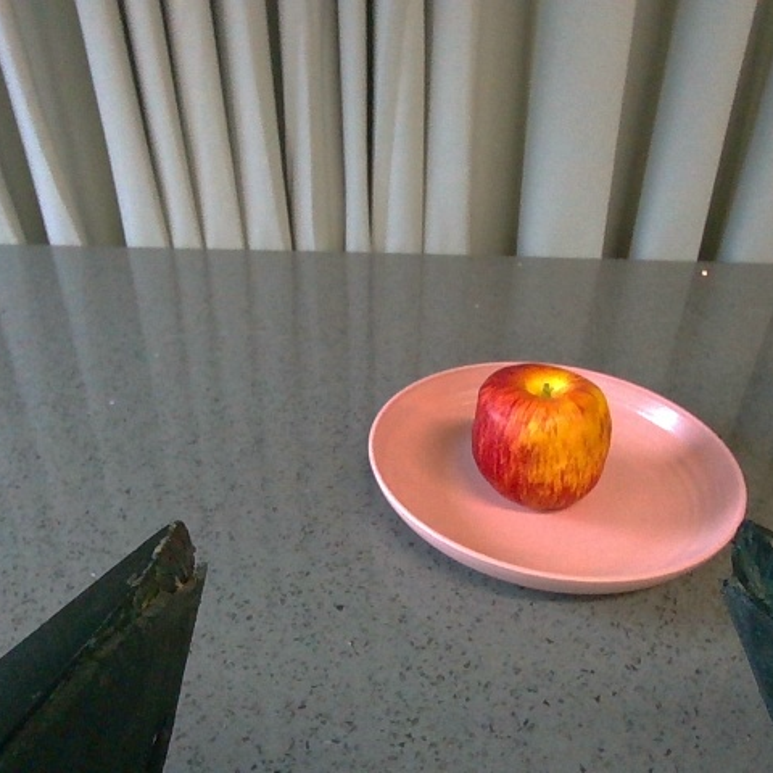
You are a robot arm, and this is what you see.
Input: Which word, left or right, makes 'the apple is not to the ___ of the gripper' false from the camera's view?
Output: Right.
Input: Should a rope on the apple be pulled leftwards to centre it in the frame?
Output: Yes.
Input: Relative to the plate at column 664, row 508, is steering to the left a move away from or toward it?
Output: Away from.
